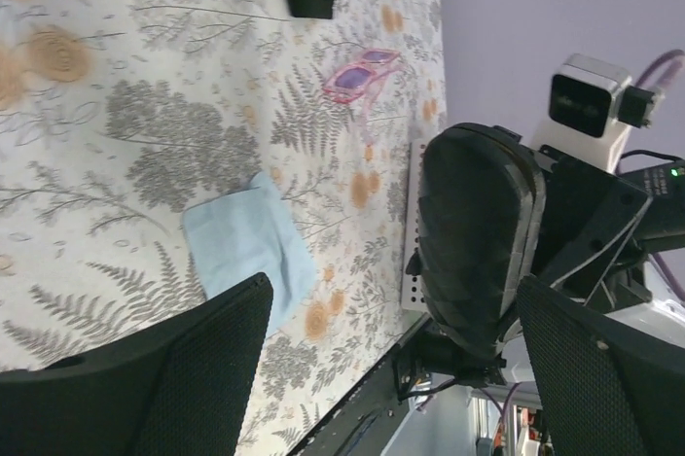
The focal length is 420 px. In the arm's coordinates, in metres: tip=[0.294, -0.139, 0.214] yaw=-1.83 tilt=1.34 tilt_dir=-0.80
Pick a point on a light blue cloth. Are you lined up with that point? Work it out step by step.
Light blue cloth: pixel (245, 241)
Spot straight below the gripper: (66, 276)
Error right in the image ≈ 0.130 m
Error up in the image ≈ 0.029 m
Image right, in the arm's axes = (cos(yaw), sin(yaw)) = (cos(-1.83), sin(-1.83)) = (-0.256, -0.967)
Image up, in the arm's axes = (-sin(yaw), cos(yaw)) = (0.967, -0.256)
Move = error right · image right + error up · image up = 0.130 · (-0.256, -0.967) + 0.029 · (0.967, -0.256) = (-0.005, -0.133) m
New position = tip + move = (0.294, -0.139) + (-0.005, -0.133) = (0.289, -0.272) m
Length of the move = √((-0.005)² + (-0.133)²) = 0.133 m
Lined up (within 0.02 m)? 0.133 ≥ 0.02, so no
